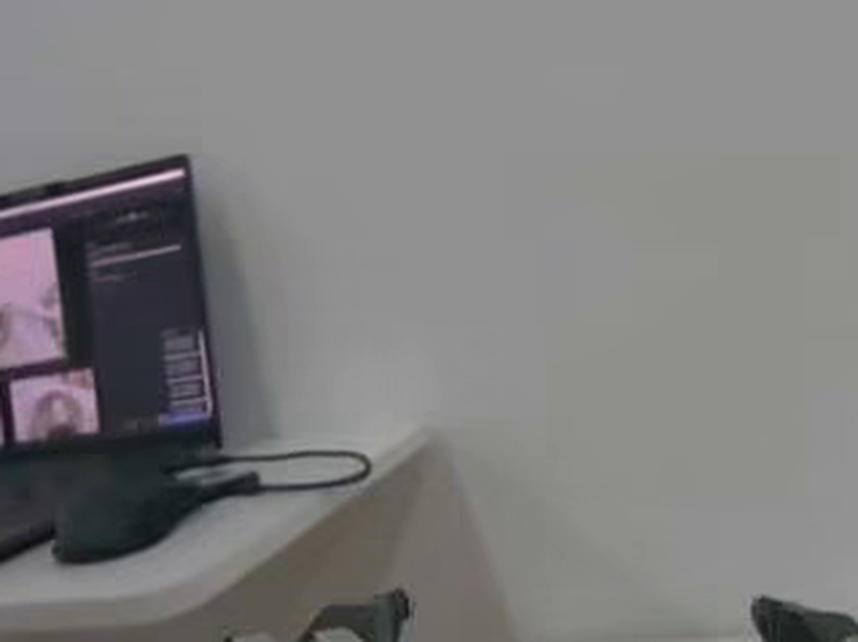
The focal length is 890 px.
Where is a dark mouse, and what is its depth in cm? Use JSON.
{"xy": [125, 514], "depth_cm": 52.1}
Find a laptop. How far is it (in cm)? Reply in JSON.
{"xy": [47, 280], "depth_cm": 80.4}
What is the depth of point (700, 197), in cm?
67.4
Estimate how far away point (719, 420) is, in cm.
69.4
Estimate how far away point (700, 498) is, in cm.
70.6
